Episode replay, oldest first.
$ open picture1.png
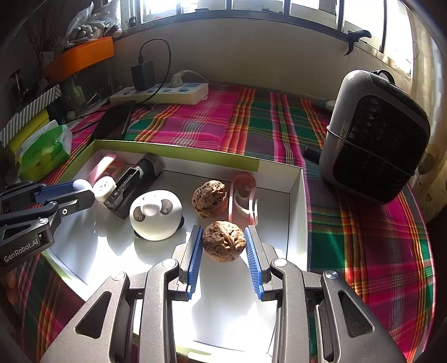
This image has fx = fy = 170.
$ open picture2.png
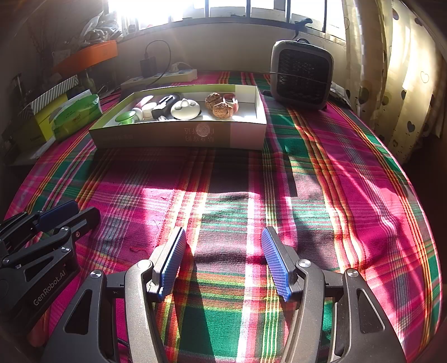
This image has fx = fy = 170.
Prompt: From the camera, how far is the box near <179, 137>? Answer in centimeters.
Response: 18.6cm

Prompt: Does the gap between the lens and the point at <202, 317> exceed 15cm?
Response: no

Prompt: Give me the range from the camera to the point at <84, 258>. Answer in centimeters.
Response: 10.5cm

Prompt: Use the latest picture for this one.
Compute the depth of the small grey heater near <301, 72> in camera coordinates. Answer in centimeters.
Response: 23.1cm

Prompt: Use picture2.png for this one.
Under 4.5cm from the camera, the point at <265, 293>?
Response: no

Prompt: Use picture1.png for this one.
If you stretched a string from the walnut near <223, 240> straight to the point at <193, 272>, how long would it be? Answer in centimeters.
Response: 3.3cm

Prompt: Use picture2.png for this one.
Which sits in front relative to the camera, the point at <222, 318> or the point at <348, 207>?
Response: the point at <222, 318>

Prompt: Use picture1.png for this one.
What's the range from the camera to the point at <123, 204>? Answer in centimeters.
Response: 13.2cm

